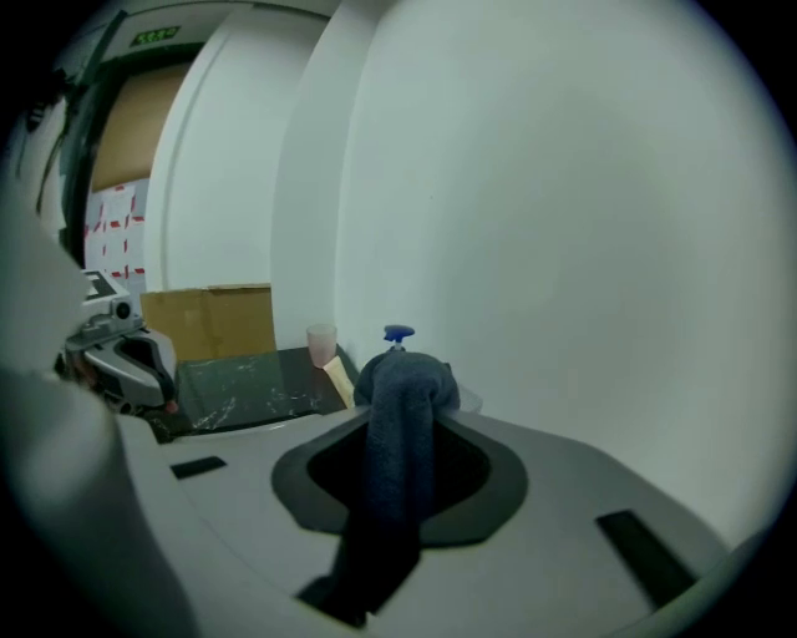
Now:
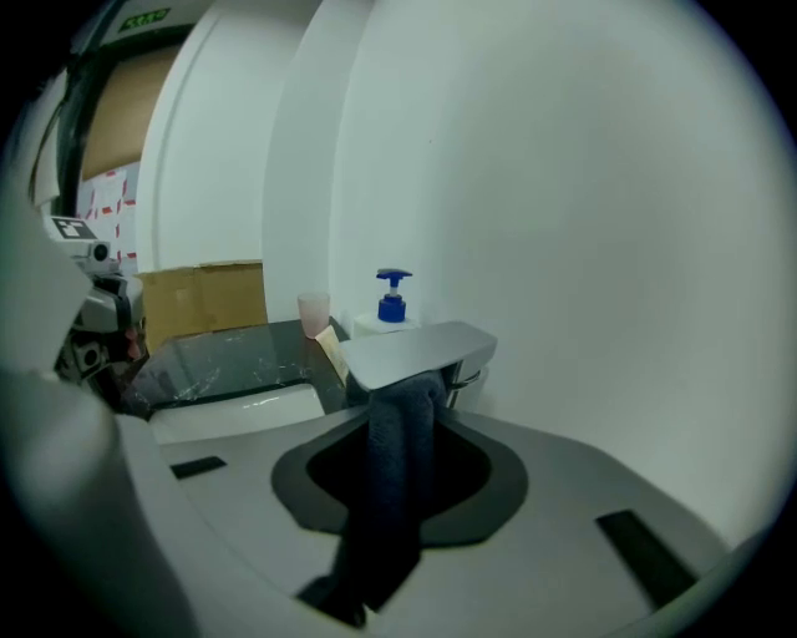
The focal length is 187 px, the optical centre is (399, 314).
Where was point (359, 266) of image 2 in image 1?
[364, 302]
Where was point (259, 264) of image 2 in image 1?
[267, 288]
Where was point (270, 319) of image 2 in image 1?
[279, 346]
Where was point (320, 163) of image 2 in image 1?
[326, 196]
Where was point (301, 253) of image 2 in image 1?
[309, 283]
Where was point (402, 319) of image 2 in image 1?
hidden
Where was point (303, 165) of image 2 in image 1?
[309, 198]
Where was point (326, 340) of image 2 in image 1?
[334, 371]
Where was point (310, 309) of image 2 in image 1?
[318, 341]
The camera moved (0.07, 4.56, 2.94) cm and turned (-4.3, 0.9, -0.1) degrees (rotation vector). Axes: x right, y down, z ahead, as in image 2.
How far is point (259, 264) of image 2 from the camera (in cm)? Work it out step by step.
Same point in image 1: (267, 288)
Lens distortion: too large to triangulate
Estimated depth ≈ 68.7 cm
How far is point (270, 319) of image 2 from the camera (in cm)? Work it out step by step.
Same point in image 1: (279, 346)
Lens distortion: too large to triangulate
Estimated depth ≈ 52.0 cm
